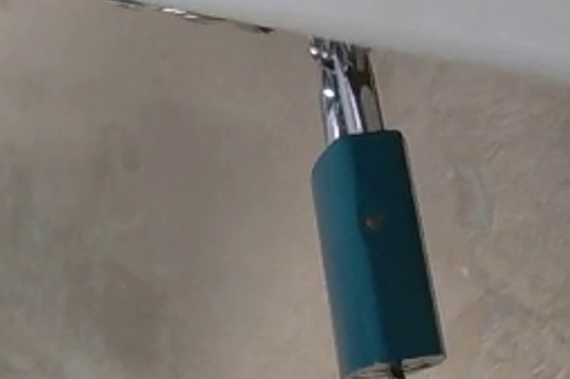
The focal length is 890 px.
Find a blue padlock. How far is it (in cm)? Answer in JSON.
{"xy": [380, 254], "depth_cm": 9.2}
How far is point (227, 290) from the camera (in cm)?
21.9
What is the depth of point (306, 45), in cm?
19.9
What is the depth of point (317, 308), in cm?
19.1
